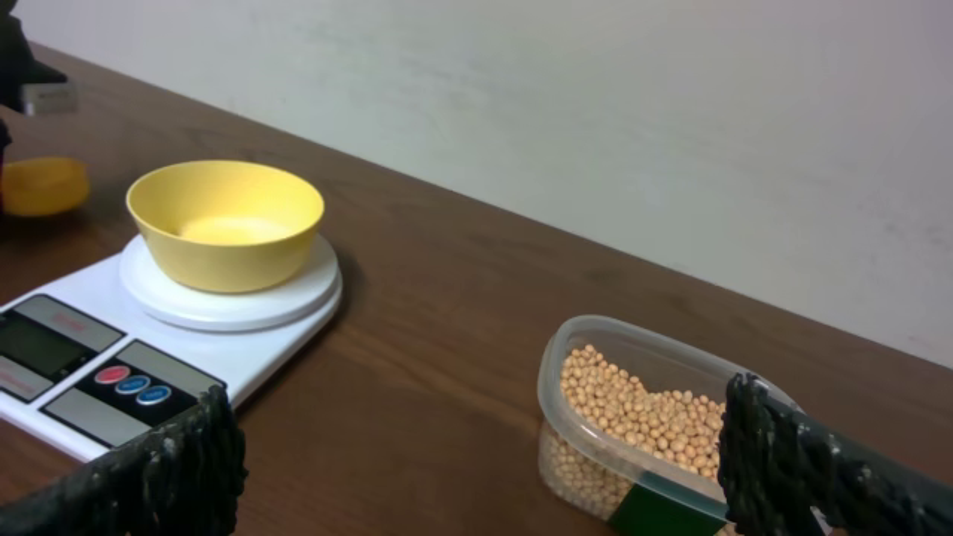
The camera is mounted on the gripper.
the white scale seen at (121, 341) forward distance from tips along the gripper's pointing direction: 6.4 inches
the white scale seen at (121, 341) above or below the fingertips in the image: above
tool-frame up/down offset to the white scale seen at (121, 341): down 3.4 inches
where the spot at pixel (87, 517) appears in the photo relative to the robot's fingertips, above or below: below
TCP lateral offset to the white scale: left 8.1 inches
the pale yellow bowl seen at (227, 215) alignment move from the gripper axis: left 7.2 inches / down 1.7 inches
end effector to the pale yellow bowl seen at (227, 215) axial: 10.5 inches
